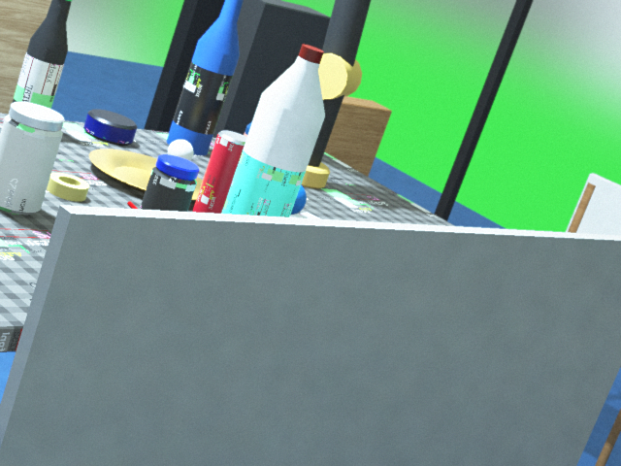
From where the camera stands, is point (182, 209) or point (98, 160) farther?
point (98, 160)

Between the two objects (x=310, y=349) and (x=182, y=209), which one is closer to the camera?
(x=310, y=349)

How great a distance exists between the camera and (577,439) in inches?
84.79

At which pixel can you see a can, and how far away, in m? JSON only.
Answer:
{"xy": [219, 172], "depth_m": 1.822}

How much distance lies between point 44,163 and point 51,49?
41.1cm

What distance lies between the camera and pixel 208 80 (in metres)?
2.171

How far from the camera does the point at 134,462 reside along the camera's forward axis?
4.579 ft

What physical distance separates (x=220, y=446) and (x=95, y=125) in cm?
77.3

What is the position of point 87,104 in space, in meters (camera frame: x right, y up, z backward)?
(-1.103, 0.637, -6.257)

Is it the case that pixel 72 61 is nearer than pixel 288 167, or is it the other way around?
pixel 288 167

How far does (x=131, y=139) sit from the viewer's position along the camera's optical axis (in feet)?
6.930

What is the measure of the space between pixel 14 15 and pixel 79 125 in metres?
1.616

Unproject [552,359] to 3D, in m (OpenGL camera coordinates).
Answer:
(0.377, -0.197, -1.966)

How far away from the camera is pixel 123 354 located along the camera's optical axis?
1311 mm

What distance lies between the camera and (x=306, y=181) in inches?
88.77

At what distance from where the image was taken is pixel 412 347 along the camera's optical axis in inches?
66.10

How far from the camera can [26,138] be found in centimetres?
157.4

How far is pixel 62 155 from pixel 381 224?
617mm
